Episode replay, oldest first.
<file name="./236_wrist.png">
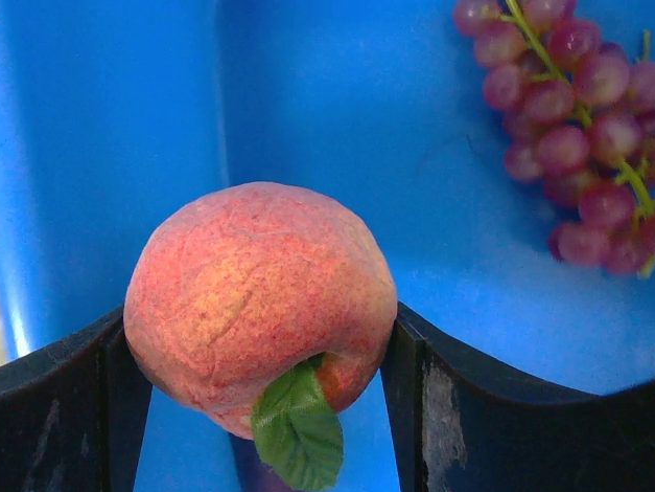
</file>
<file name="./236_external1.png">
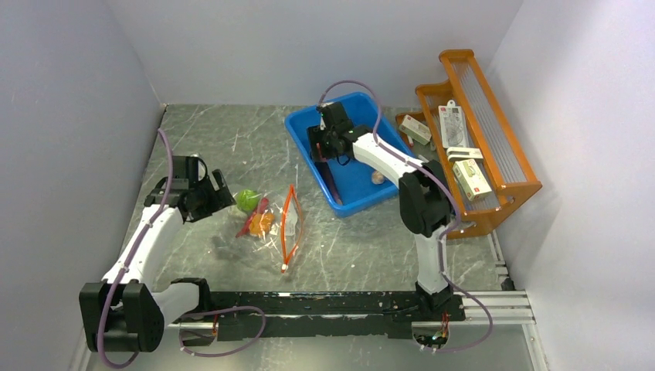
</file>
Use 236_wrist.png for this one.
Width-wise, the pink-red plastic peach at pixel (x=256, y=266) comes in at 0.06 m.
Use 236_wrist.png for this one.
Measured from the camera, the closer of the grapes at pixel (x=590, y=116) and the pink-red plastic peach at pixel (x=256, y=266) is the pink-red plastic peach.
